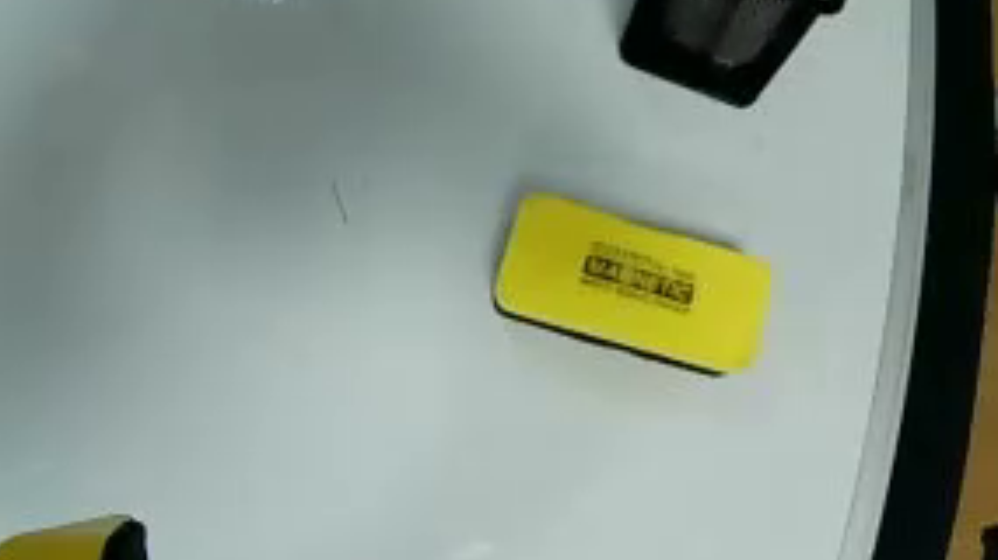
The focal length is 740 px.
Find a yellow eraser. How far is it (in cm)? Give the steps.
Pixel: (604, 278)
Opposite edges: (508, 248), (760, 324)
Size in pixels = √((760 − 508)² + (324 − 248)²) = 263 px
Real size ≈ 10.7 cm
Distance = focal length × real size ÷ size in pixels = 740 × 10.7 ÷ 263 = 30.1 cm
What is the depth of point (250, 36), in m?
0.34
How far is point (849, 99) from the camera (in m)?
0.36
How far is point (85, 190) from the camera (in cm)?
30.3
